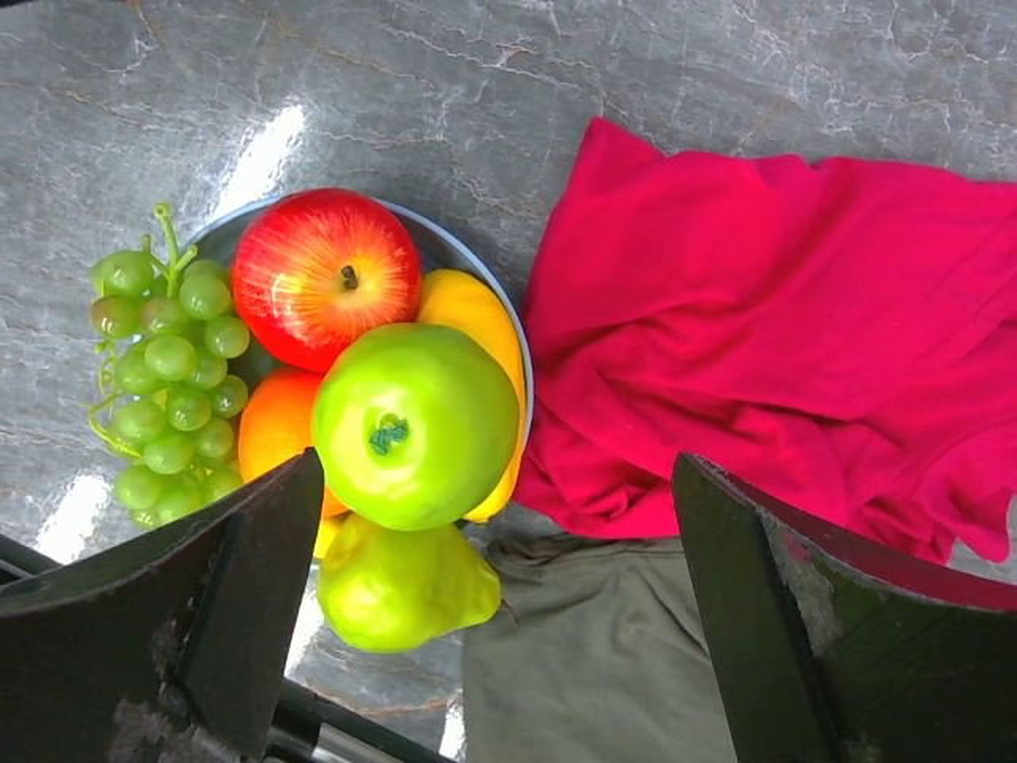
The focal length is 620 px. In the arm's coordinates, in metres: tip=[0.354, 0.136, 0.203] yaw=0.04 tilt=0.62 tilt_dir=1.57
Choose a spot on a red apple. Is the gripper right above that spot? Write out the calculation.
Red apple: at (326, 266)
Where the gripper would land: (492, 389)
Offset right in the picture ~ -0.064 m
Offset up in the picture ~ 0.042 m
Picture right, in the arm's axes = (cos(yaw), sin(yaw)) = (cos(0.04), sin(0.04)) = (0.999, 0.040)
Picture up, in the arm's axes = (-sin(yaw), cos(yaw)) = (-0.040, 0.999)
Move = offset right * picture right + offset up * picture up = -0.064 * (0.999, 0.040) + 0.042 * (-0.040, 0.999) = (-0.066, 0.039) m
Target = tip + move = (0.354, 0.136) + (-0.066, 0.039) = (0.288, 0.175) m
Distance to move = sqrt((-0.066)**2 + 0.039**2) = 0.077 m
Lined up (within 0.02 m)? 0.077 >= 0.02, so no
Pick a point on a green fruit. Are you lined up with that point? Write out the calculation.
Green fruit: at (415, 420)
Where the gripper would land: (492, 389)
Offset right in the picture ~ -0.025 m
Offset up in the picture ~ -0.006 m
Picture right, in the arm's axes = (cos(yaw), sin(yaw)) = (cos(0.04), sin(0.04)) = (0.999, 0.040)
Picture up, in the arm's axes = (-sin(yaw), cos(yaw)) = (-0.040, 0.999)
Move = offset right * picture right + offset up * picture up = -0.025 * (0.999, 0.040) + (-0.006) * (-0.040, 0.999) = (-0.025, -0.007) m
Target = tip + move = (0.354, 0.136) + (-0.025, -0.007) = (0.329, 0.129) m
Distance to move = sqrt((-0.025)**2 + (-0.007)**2) = 0.026 m
Lined up (within 0.02 m)? 0.026 >= 0.02, so no
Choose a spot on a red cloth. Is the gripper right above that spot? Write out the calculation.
Red cloth: at (792, 321)
Where the gripper would land: (492, 389)
Offset right in the picture ~ 0.152 m
Offset up in the picture ~ 0.010 m
Picture right, in the arm's axes = (cos(yaw), sin(yaw)) = (cos(0.04), sin(0.04)) = (0.999, 0.040)
Picture up, in the arm's axes = (-sin(yaw), cos(yaw)) = (-0.040, 0.999)
Move = offset right * picture right + offset up * picture up = 0.152 * (0.999, 0.040) + 0.010 * (-0.040, 0.999) = (0.151, 0.016) m
Target = tip + move = (0.354, 0.136) + (0.151, 0.016) = (0.505, 0.152) m
Distance to move = sqrt(0.151**2 + 0.016**2) = 0.152 m
Lined up (within 0.02 m)? 0.152 >= 0.02, so no
